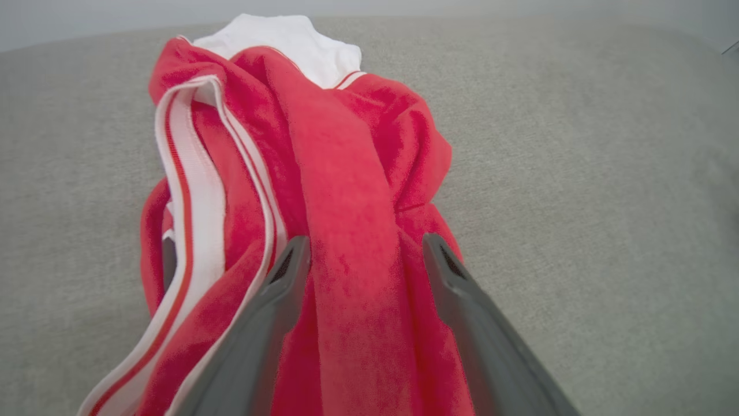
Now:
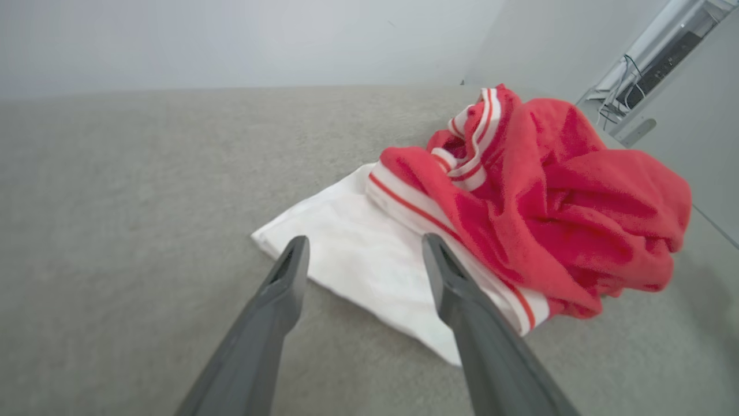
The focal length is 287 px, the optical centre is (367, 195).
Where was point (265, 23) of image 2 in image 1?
out of view
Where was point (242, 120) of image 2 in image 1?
[429, 52]
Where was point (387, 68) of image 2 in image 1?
out of view
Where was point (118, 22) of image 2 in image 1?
out of view
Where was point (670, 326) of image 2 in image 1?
out of view
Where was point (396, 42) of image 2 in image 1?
out of view
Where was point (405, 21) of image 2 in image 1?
out of view
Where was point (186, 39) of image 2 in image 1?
out of view
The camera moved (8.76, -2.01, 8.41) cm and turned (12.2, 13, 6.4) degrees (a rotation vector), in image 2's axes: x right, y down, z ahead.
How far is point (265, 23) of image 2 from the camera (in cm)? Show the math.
In image 1: out of view, so can't triangulate
Depth by eye: about 35.2 cm
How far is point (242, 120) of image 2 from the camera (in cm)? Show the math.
In image 1: (429, 52)
Lens distortion: small
Corrected for the turn = (429, 52) rotated by (-12.2, -13, -6.4) degrees = (349, 122)
Shift in x = 349 - 242 = 107 px
Pixels from centre = 349 - 367 = -18 px
Depth = (focal length * move right - pixels from centre * move ahead) / shift = (287 * 8.76 - (-18) * 8.41) / 107 = (2514.12 - (-151.38)) / 107 = 2665.5 / 107 = 24.9 cm
